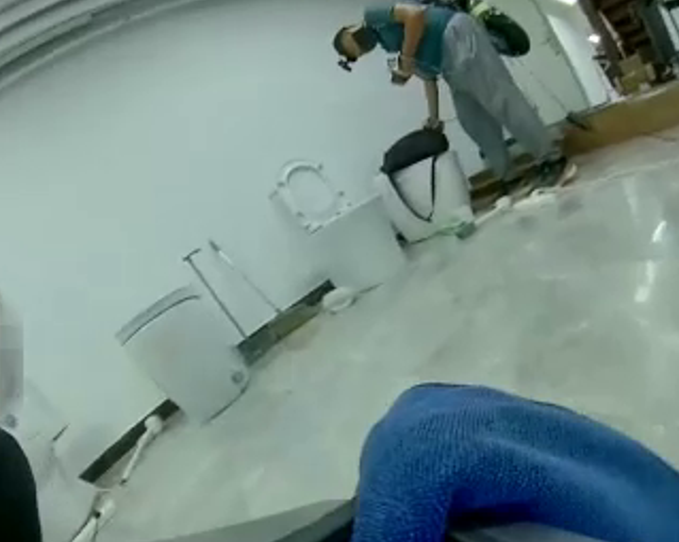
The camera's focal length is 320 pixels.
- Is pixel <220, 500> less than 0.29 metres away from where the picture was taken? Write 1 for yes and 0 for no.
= 0
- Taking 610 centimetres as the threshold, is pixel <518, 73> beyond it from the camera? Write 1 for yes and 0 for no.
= 0
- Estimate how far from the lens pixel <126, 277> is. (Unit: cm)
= 180.9
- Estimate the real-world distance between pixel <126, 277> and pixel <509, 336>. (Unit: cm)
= 202.8
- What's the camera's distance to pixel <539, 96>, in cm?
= 347.2
